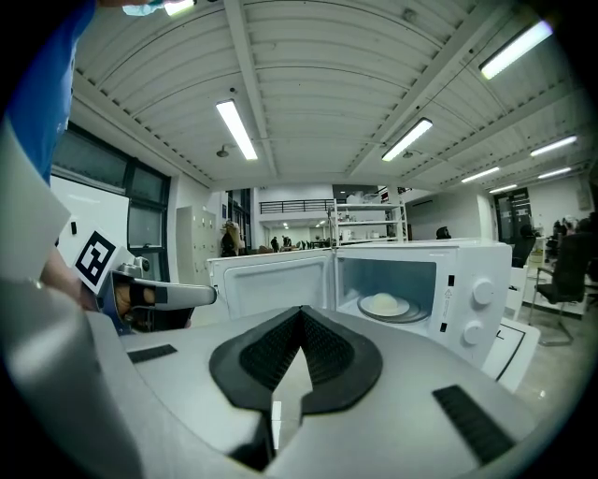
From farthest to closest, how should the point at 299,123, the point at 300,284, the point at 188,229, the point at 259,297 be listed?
the point at 188,229 → the point at 299,123 → the point at 300,284 → the point at 259,297

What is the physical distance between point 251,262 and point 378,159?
3.699 m

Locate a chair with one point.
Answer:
(564, 276)

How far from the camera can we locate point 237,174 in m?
3.356

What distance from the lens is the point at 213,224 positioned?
9.967 ft

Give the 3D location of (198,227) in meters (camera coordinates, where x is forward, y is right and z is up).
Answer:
(2.473, -2.068, 0.225)

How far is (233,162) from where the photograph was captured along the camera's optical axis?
2.781m

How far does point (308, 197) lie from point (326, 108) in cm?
273.2

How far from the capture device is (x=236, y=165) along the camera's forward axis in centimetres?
291.6

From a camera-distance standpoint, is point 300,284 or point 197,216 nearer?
point 300,284

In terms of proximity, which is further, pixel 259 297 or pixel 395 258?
pixel 259 297

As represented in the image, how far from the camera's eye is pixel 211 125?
5.371ft

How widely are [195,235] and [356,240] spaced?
11.359 ft

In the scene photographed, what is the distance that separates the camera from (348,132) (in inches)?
82.05

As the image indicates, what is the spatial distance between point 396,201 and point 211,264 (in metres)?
4.577

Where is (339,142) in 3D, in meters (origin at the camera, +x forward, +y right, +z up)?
(2.385, 0.742, 1.870)

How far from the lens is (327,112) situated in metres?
1.664

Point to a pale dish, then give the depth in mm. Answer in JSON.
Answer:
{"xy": [383, 304], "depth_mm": 358}

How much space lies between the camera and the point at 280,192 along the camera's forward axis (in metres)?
4.243
